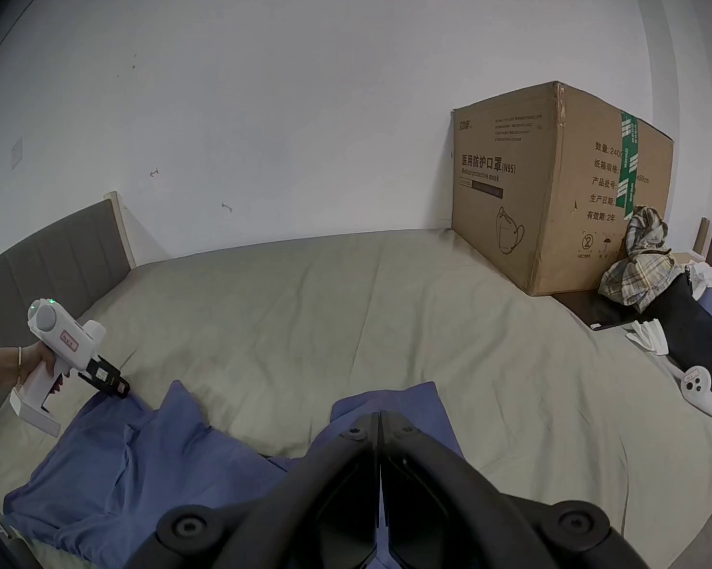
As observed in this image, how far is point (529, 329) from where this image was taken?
44.9 cm

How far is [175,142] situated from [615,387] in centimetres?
151.2

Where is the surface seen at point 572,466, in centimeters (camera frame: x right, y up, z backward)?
(25.3, -21.7, -20.4)

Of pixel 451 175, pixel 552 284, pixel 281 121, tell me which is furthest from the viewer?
pixel 451 175

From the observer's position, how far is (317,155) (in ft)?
3.157

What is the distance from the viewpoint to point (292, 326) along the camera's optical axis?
52.3cm

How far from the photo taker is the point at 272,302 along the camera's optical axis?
2.031 feet

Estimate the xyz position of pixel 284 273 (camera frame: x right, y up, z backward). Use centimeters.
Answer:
(-20.3, 3.1, -76.4)

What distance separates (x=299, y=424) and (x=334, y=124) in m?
0.974

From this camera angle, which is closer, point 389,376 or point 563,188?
point 389,376

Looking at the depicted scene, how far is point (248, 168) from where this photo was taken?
0.963 m

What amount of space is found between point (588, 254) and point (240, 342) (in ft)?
2.660

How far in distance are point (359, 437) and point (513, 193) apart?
0.711m

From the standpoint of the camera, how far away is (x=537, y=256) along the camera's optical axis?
1.728ft

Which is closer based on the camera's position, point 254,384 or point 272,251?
point 254,384

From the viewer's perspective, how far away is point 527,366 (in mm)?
365

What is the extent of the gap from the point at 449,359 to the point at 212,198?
3.483 feet

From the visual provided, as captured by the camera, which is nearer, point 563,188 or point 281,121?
point 563,188

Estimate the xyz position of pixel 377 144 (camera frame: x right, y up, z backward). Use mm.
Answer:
(72, 532, -952)

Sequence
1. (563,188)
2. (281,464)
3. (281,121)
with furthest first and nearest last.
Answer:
(281,121), (563,188), (281,464)

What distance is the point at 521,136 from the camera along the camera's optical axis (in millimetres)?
514

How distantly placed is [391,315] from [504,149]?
1.768ft

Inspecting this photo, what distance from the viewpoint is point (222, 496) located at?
22.0cm
